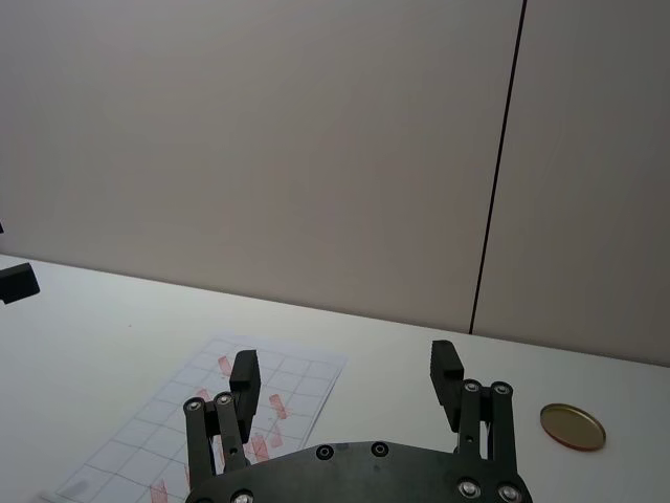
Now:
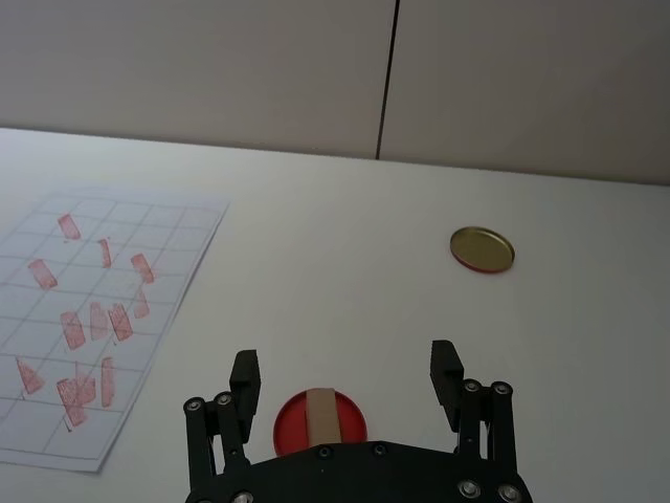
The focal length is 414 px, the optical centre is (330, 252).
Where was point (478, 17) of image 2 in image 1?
[554, 232]
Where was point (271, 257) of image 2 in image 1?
[380, 410]
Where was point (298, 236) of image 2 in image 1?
[403, 394]
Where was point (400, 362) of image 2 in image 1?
out of view
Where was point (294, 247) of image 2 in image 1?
[399, 404]
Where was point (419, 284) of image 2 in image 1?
hidden
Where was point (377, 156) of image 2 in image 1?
[470, 331]
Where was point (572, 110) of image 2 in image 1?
[650, 306]
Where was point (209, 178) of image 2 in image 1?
[331, 338]
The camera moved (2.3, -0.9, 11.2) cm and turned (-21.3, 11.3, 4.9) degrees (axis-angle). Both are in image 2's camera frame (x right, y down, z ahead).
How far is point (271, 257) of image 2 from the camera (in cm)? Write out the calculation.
In image 1: (380, 410)
Lens distortion: small
With the camera's turn undone = (380, 410) rotated by (21.3, -11.3, -4.9) degrees = (303, 247)
Shift in x = 303 - 271 = 32 px
Pixels from centre = 303 - 330 = -27 px
Depth = (focal length * move right - pixels from centre * move ahead) / shift = (414 * 2.3 - (-27) * 11.2) / 32 = (952.2 - (-302.4)) / 32 = 1254.6 / 32 = 39.2 cm
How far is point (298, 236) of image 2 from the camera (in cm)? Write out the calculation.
In image 1: (403, 394)
Lens distortion: small
With the camera's turn undone = (403, 394) rotated by (21.3, -11.3, -4.9) degrees = (323, 231)
Shift in x = 323 - 298 = 25 px
Pixels from centre = 323 - 330 = -7 px
Depth = (focal length * move right - pixels from centre * move ahead) / shift = (414 * 2.3 - (-7) * 11.2) / 25 = (952.2 - (-78.4)) / 25 = 1030.6 / 25 = 41.2 cm
